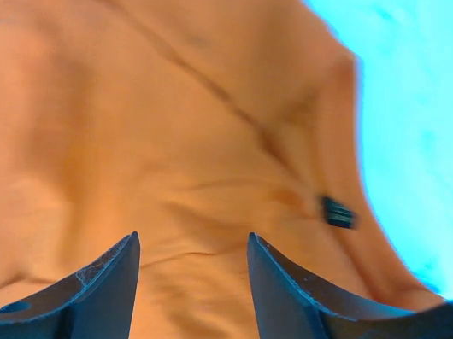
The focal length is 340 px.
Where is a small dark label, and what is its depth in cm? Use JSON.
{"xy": [338, 215], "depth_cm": 18.5}
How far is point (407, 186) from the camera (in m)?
0.173
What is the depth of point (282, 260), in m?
0.110
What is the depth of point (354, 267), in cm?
19.1
